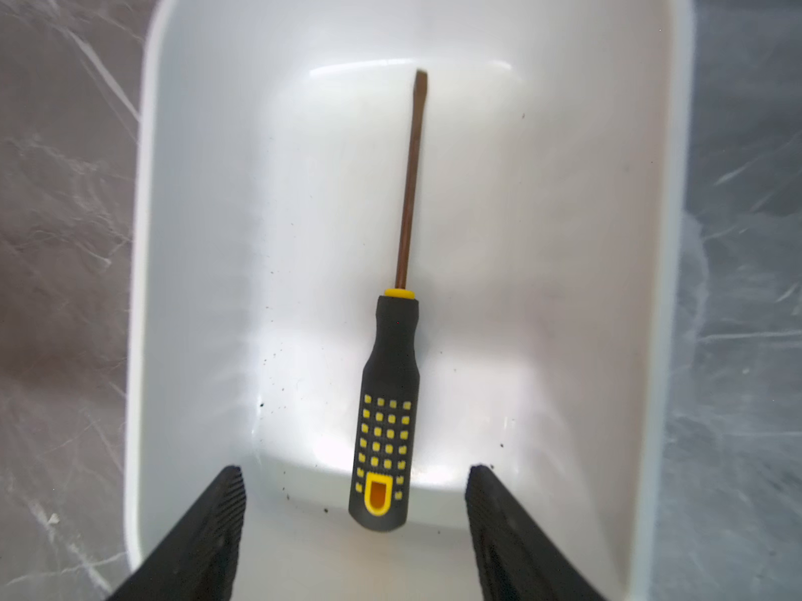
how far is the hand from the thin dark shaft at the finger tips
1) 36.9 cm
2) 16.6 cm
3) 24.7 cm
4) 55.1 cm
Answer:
2
